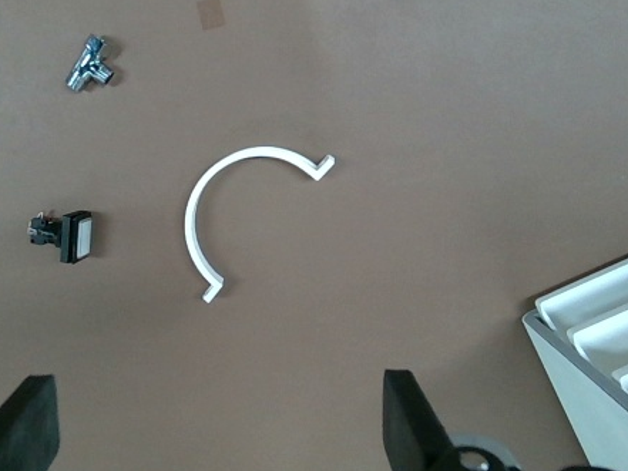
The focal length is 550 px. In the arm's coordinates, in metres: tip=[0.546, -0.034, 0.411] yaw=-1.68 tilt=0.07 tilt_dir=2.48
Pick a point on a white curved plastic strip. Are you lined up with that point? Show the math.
White curved plastic strip: at (264, 151)
Going straight down, the gripper lands at: (262, 176)
Gap right in the image: about 0.002 m
Gap up in the image: about 0.026 m
Image right, in the arm's axes = (cos(yaw), sin(yaw)) = (cos(-1.68), sin(-1.68)) = (-0.109, -0.994)
Image up, in the arm's axes = (-sin(yaw), cos(yaw)) = (0.994, -0.109)
Move = gap right * image right + gap up * image up = 0.002 * (-0.109, -0.994) + 0.026 * (0.994, -0.109) = (0.026, -0.005) m
New position = tip + move = (0.546, -0.034) + (0.026, -0.005) = (0.572, -0.039) m
Length of the move = sqrt(0.026^2 + (-0.005)^2) = 0.026 m
Lined up (within 0.02 m)? 0.026 >= 0.02, so no
